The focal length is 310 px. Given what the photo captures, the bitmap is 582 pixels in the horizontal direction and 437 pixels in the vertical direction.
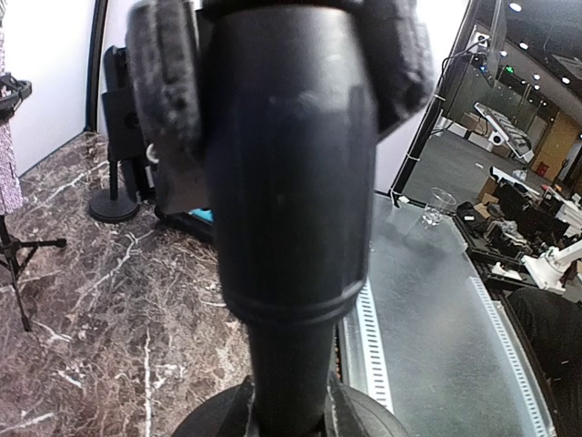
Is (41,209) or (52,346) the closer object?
(52,346)

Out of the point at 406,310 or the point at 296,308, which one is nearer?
the point at 296,308

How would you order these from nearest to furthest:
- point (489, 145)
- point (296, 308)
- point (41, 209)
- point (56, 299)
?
1. point (296, 308)
2. point (56, 299)
3. point (41, 209)
4. point (489, 145)

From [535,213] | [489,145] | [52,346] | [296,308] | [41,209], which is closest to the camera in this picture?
[296,308]

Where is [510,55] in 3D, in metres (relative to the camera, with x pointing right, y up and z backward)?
(3.600, 2.606, -3.557)

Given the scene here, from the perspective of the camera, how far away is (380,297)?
1.896 feet

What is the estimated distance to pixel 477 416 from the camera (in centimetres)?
38.5

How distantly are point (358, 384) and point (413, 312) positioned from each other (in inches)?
8.65

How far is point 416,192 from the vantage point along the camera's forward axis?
975 millimetres

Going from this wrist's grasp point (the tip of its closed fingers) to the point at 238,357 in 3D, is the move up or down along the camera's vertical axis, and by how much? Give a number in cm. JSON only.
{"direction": "down", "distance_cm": 13.8}

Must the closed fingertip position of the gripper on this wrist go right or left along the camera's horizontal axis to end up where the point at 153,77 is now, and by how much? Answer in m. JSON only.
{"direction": "left", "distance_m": 0.022}

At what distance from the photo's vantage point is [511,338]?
1.838ft

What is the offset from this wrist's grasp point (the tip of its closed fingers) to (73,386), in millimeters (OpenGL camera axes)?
(-264, -153, -197)

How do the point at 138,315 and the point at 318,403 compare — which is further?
the point at 138,315

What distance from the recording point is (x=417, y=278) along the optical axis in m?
0.659

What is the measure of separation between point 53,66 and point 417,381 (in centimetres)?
105.7

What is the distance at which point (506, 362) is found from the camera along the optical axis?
496 mm

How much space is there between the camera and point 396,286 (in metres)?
0.616

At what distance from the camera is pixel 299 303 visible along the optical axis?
0.050m

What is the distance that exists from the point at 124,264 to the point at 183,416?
271 millimetres

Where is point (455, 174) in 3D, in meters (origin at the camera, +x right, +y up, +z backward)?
(2.426, 0.640, -3.937)

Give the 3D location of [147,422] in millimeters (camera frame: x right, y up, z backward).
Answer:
(-160, -240, -291)

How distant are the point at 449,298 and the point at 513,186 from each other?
3.398m

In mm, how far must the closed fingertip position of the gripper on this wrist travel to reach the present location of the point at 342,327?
434

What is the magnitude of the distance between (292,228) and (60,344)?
1.461 feet

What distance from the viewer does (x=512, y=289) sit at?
2.343ft

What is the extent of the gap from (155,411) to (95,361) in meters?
0.106
